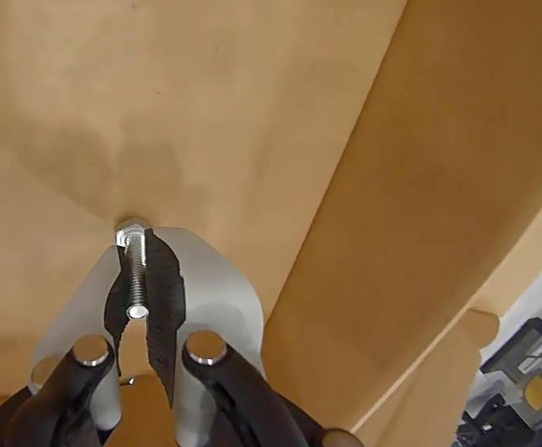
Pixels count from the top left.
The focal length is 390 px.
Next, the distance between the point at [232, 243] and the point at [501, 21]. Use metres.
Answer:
about 0.110 m
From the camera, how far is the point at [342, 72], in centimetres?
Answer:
about 14.1 cm
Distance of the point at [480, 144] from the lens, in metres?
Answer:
about 0.124 m
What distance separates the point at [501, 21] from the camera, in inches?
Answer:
about 4.6 in
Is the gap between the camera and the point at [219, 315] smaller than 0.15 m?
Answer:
yes
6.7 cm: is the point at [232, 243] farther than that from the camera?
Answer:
yes
